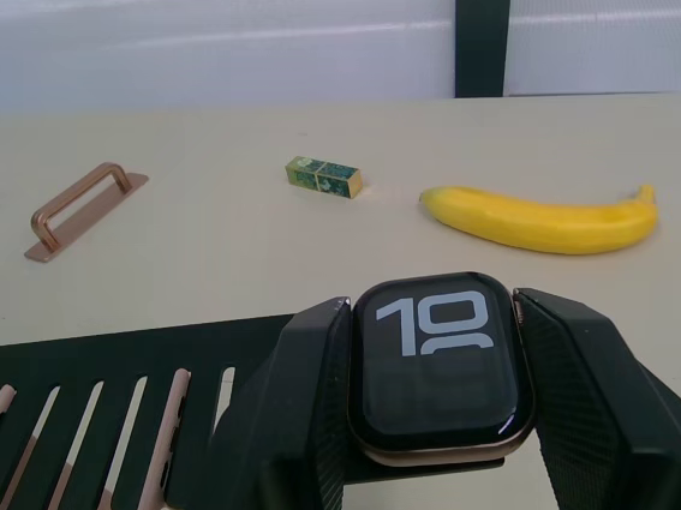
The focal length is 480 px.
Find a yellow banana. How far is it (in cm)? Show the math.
Pixel: (539, 219)
Edges: (439, 221), (657, 219)
Size in the image = √((657 - 439)² + (221 - 219)²) = 218 px
True size ≈ 16.1 cm
Depth = focal length × true size / size in the image = 480 × 16.1 / 218 = 35.4 cm
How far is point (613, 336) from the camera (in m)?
0.072
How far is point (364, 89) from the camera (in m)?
0.697
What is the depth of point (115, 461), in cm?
10.1
